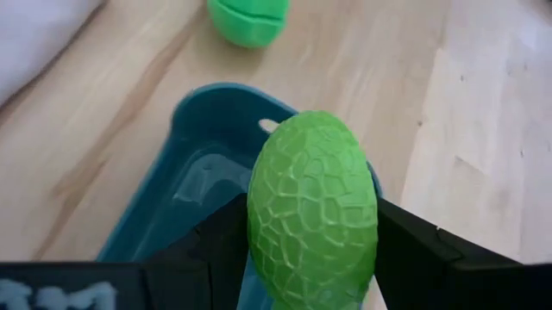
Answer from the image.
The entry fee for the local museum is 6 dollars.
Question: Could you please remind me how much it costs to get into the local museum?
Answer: 6 dollars.

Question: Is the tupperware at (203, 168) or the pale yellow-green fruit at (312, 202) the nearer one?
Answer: the pale yellow-green fruit

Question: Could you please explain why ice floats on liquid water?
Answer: Ice floats because it is less dense than liquid water.

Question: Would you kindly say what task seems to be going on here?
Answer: A gripper seems to be moving a bumpy green object into or out of a teal container.

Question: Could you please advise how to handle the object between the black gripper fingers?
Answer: Grip it gently but securely.

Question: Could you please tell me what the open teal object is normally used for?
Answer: It is normally used for holding or storing things.

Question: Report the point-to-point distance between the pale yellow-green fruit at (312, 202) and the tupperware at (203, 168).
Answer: 98 millimeters

